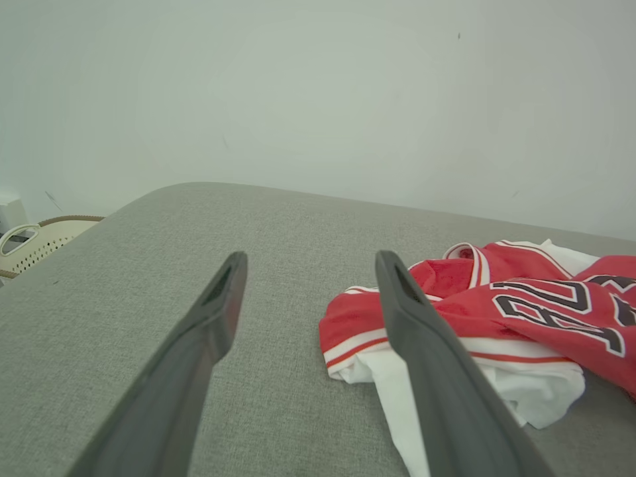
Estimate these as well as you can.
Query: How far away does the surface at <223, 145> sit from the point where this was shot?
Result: Approximately 61.8 cm
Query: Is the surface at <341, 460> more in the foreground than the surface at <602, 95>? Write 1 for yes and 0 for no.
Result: 1
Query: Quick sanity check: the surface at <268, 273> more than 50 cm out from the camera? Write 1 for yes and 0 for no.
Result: 0
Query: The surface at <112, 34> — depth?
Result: Approximately 54.9 cm
